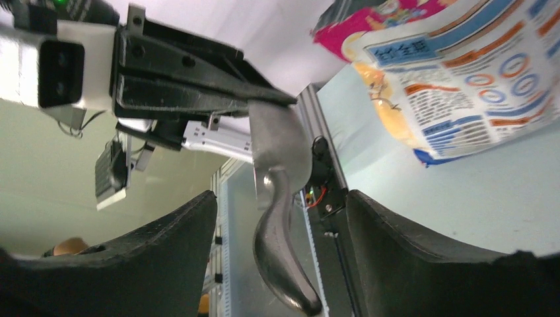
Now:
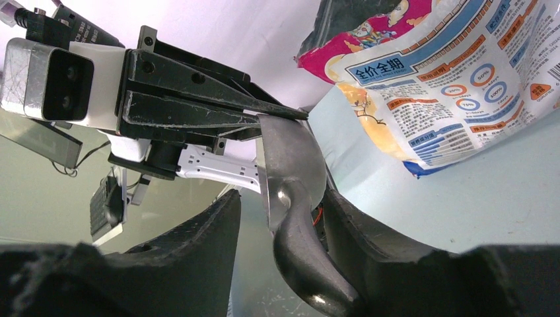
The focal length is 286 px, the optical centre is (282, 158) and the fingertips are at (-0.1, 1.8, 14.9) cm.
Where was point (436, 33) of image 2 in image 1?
[470, 15]
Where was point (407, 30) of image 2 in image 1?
[438, 10]
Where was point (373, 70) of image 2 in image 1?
[394, 52]
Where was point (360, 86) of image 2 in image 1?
[378, 67]
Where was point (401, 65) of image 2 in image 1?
[426, 48]
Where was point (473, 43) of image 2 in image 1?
[510, 30]
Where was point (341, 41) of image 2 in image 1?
[363, 17]
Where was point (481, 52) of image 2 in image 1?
[517, 40]
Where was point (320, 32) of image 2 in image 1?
[341, 5]
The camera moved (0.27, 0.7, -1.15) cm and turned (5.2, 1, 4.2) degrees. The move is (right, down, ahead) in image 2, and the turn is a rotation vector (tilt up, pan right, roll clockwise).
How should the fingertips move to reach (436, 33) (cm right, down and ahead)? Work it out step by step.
Match in image 1: (470, 15)
Lens distortion: small
Without the rotation = (470, 15) rotated by (-5.2, -1, -4.2) degrees = (446, 35)
Shift in x = 446 - 436 = 10 px
Pixels from centre = 446 - 282 = 164 px
Depth = (focal length × move right - pixels from centre × move ahead) / shift = (286 × 0.27 - 164 × (-1.15)) / 10 = (77.22 - (-188.6)) / 10 = 265.82 / 10 = 26.6 cm
Right of the camera ≈ 14.6 cm
Down from the camera ≈ -11.9 cm
Offset = (right, down, depth) - fingertips = (14.6, -11.9, 26.6) - (-0.1, 1.8, 14.9) = (14.7, -13.7, 11.7) cm
Between the fingers? no
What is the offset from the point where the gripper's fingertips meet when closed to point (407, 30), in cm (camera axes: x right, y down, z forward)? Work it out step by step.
Match in image 1: (438, 10)
Lens distortion: small
Without the rotation = (438, 10) rotated by (-5.2, -1, -4.2) degrees = (415, 33)
Shift in x = 415 - 407 = 8 px, too small to triangulate
Depth ≈ 26.1 cm
Right of the camera ≈ 11.5 cm
Down from the camera ≈ -11.9 cm
Offset = (right, down, depth) - fingertips = (11.5, -11.9, 26.1) - (-0.1, 1.8, 14.9) = (11.6, -13.7, 11.2) cm
Between the fingers? no
